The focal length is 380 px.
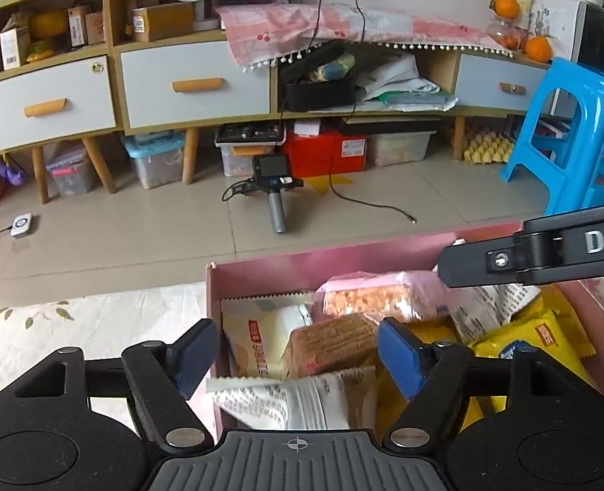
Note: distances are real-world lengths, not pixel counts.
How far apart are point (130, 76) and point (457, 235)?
0.820 meters

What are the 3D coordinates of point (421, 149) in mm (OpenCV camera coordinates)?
(382, -305, 1155)

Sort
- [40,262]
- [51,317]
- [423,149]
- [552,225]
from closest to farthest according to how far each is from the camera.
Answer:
1. [552,225]
2. [51,317]
3. [40,262]
4. [423,149]

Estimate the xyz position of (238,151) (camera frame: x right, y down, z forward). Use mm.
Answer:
(-170, -249, 994)

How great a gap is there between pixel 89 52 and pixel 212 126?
389mm

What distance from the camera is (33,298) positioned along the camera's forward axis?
26.41 inches

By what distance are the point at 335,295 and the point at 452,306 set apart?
7.0 centimetres

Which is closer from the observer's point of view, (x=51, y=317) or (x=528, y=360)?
(x=528, y=360)

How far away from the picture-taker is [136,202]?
952 millimetres

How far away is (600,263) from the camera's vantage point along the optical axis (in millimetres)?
85

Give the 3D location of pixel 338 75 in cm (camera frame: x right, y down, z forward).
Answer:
(9.1, -41.9, 87.9)

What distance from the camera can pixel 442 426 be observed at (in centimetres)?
6.3

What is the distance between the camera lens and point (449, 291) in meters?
0.214

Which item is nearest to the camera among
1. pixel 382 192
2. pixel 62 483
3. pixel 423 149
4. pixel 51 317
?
pixel 62 483

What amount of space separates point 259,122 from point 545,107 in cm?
101.6

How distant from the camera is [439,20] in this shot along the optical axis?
94.5cm

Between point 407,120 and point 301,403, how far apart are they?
41.90 inches

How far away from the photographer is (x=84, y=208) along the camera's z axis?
0.916 meters

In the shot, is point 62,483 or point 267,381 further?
point 267,381

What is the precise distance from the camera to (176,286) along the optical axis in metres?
0.281

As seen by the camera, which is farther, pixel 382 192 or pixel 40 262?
pixel 382 192

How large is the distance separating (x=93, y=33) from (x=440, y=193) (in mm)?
1058

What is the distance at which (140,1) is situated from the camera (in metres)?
0.766
